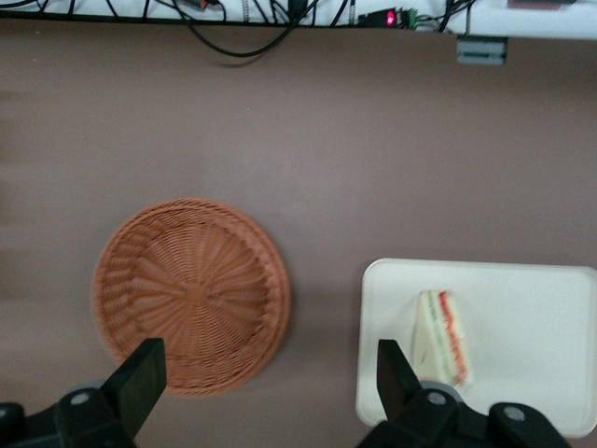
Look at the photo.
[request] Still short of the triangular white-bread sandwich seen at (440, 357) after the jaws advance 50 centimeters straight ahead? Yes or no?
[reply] no
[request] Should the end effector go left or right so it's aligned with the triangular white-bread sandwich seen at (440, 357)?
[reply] right
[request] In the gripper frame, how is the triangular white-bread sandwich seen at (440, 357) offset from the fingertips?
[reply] 20.6 centimeters to the right / 17.7 centimeters down / 30.5 centimeters forward
